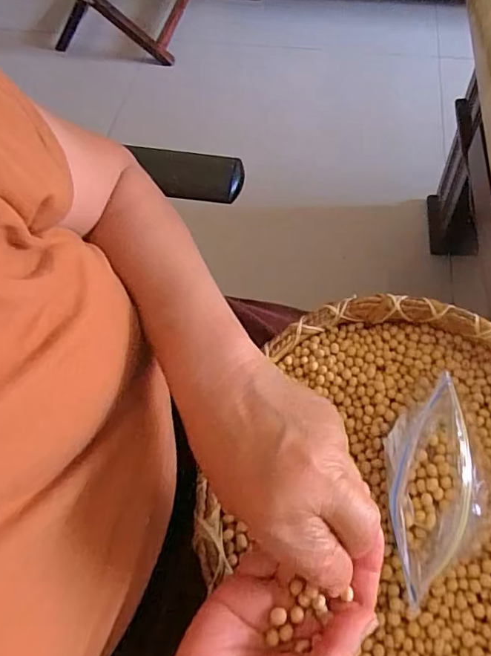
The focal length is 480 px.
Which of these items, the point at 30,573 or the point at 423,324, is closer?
the point at 30,573

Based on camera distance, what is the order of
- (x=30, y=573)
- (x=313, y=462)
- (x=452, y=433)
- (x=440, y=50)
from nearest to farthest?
(x=313, y=462), (x=30, y=573), (x=452, y=433), (x=440, y=50)

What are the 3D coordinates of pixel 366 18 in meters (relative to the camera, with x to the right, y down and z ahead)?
(0.333, -0.856, 1.149)

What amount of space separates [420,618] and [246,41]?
1.334 metres

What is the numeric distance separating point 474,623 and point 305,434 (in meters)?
0.163

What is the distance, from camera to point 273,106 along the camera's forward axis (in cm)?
125.6

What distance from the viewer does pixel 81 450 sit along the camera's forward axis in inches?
11.41

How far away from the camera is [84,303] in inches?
11.19

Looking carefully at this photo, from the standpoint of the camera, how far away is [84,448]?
291mm

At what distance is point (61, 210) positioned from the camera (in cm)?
28.4

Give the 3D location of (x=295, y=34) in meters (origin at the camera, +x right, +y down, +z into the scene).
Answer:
(0.137, -0.824, 1.202)

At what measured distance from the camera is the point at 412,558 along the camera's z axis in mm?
323

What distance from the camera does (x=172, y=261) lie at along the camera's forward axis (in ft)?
1.062

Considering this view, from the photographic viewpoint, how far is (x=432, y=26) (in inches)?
43.55

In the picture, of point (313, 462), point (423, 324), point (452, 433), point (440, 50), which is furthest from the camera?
point (440, 50)

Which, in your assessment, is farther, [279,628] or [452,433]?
[452,433]

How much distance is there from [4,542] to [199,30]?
52.87 inches

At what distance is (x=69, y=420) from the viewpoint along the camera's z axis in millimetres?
277

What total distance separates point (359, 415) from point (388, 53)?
1142 mm

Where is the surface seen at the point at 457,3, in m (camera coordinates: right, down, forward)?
(0.560, -0.855, 1.049)

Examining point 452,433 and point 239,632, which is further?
point 452,433

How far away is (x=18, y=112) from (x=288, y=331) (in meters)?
0.224

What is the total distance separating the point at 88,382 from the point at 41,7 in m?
1.158
